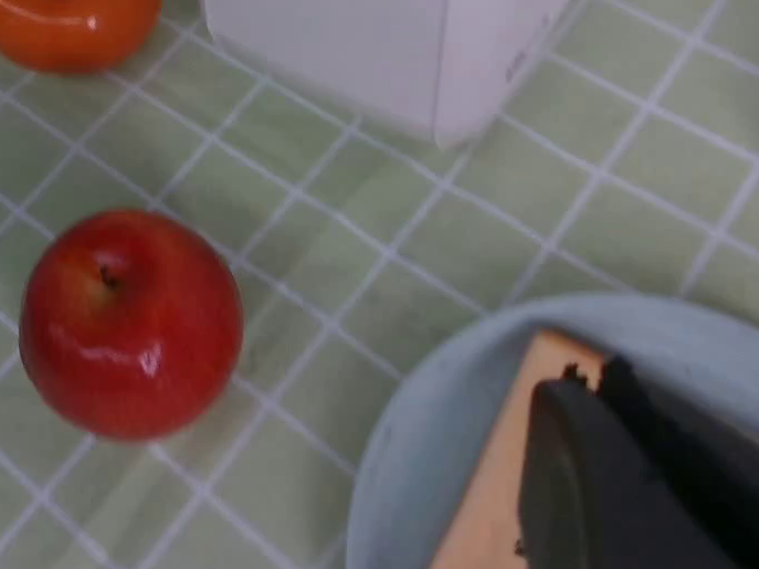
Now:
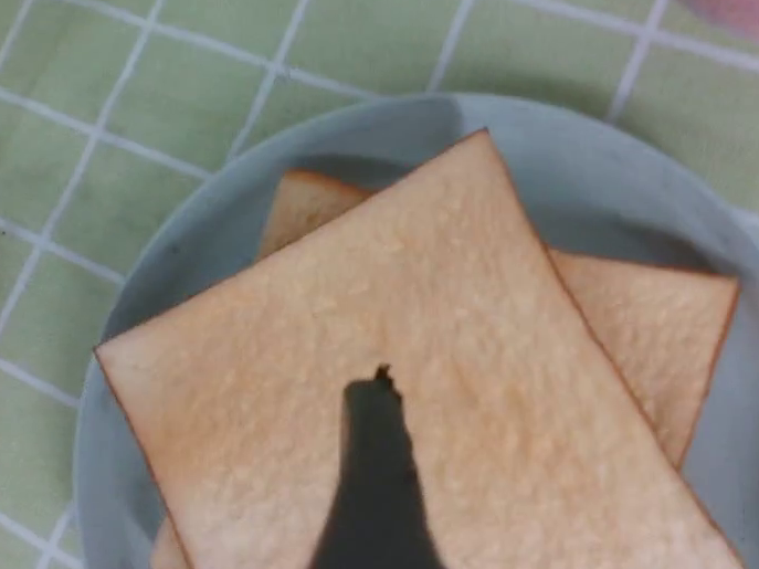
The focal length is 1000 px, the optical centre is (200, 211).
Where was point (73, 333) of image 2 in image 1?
[346, 405]
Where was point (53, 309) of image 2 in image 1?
[331, 379]
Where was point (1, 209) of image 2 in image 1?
[300, 288]
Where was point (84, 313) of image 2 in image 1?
[358, 391]
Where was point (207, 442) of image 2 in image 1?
[498, 505]
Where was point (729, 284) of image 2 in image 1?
out of view
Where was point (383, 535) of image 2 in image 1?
on the gripper
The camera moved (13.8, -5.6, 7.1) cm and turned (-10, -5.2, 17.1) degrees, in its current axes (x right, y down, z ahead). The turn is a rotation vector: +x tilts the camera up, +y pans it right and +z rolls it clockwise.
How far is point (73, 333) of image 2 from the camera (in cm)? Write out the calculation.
In image 1: (346, 405)
Lens distortion: small
With the camera's turn undone = (346, 405) rotated by (10, 5.2, -17.1) degrees = (462, 168)
Shift in x = 462 - 73 = 389 px
Pixels from centre = 462 - 200 = 262 px
Depth = (focal length * move right - pixels from centre * move ahead) / shift = (1000 * 13.8 - 262 * 7.1) / 389 = (13800 - 1860.2) / 389 = 11939.8 / 389 = 30.7 cm
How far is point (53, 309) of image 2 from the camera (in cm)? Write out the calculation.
In image 1: (331, 379)
Lens distortion: small
With the camera's turn undone = (331, 379) rotated by (10, 5.2, -17.1) degrees = (440, 147)
Shift in x = 440 - 53 = 387 px
Pixels from centre = 440 - 200 = 240 px
Depth = (focal length * move right - pixels from centre * move ahead) / shift = (1000 * 13.8 - 240 * 7.1) / 387 = (13800 - 1704) / 387 = 12096 / 387 = 31.3 cm
